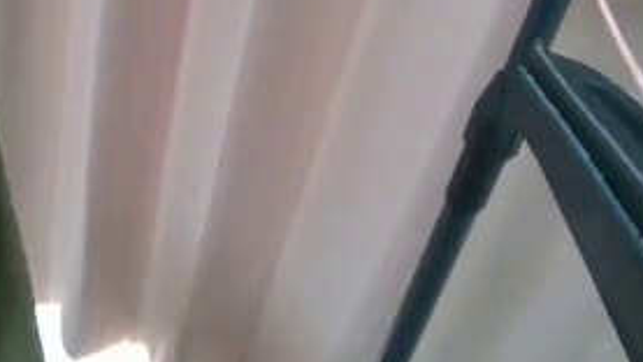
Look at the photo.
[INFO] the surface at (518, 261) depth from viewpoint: 934 mm.
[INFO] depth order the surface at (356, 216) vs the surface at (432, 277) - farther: The surface at (356, 216).
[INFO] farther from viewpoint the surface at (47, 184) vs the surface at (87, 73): The surface at (47, 184).
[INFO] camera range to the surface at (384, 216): 928 mm.
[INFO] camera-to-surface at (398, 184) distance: 900 mm.
